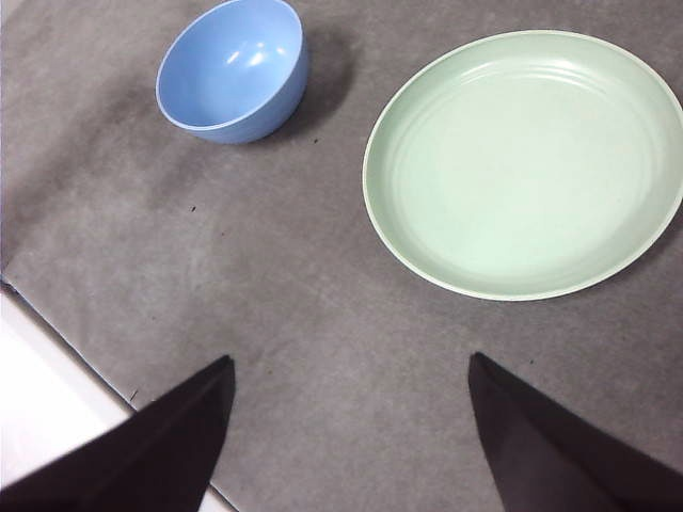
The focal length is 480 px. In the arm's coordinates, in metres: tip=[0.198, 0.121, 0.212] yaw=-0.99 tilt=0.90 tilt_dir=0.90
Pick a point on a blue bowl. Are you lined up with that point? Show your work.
Blue bowl: pixel (233, 74)
Spot straight below the gripper: (466, 443)
Gap right in the image ≈ -0.181 m
Gap up in the image ≈ 0.327 m
Image right, in the arm's axes = (cos(yaw), sin(yaw)) = (cos(-0.99), sin(-0.99)) = (0.549, -0.836)
Image up, in the arm's axes = (-sin(yaw), cos(yaw)) = (0.836, 0.549)
Move = gap right × image right + gap up × image up = -0.181 × (0.549, -0.836) + 0.327 × (0.836, 0.549) = (0.174, 0.331) m
New position = tip + move = (0.198, 0.121) + (0.174, 0.331) = (0.372, 0.452) m
Length of the move = √(0.174² + 0.331²) = 0.374 m
Lined up (within 0.02 m)? 0.374 ≥ 0.02, so no
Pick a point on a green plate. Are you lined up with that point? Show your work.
Green plate: pixel (523, 164)
Spot straight below the gripper: (466, 443)
Gap right in the image ≈ 0.058 m
Gap up in the image ≈ 0.179 m
Image right, in the arm's axes = (cos(yaw), sin(yaw)) = (cos(-0.99), sin(-0.99)) = (0.549, -0.836)
Image up, in the arm's axes = (-sin(yaw), cos(yaw)) = (0.836, 0.549)
Move = gap right × image right + gap up × image up = 0.058 × (0.549, -0.836) + 0.179 × (0.836, 0.549) = (0.181, 0.050) m
New position = tip + move = (0.198, 0.121) + (0.181, 0.050) = (0.379, 0.171) m
Length of the move = √(0.181² + 0.050²) = 0.188 m
Lined up (within 0.02 m)? 0.188 ≥ 0.02, so no
